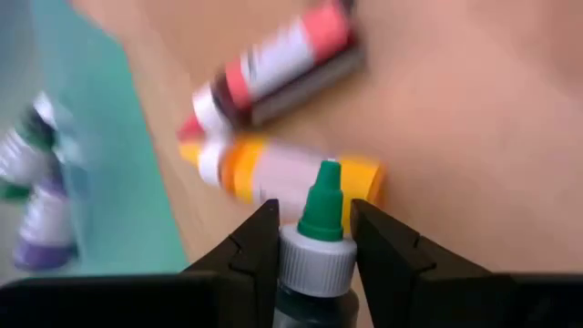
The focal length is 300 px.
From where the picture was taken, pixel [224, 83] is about 153 millimeters away.
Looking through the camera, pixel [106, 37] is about 227 millimeters away.
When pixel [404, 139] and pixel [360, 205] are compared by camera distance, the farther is pixel [404, 139].
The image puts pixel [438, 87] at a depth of 139 millimeters.
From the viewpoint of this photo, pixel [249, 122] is 164 millimeters away.
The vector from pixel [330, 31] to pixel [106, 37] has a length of 188 millimeters.
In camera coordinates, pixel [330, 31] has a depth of 137 millimeters.
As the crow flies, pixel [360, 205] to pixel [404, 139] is 59 millimeters.
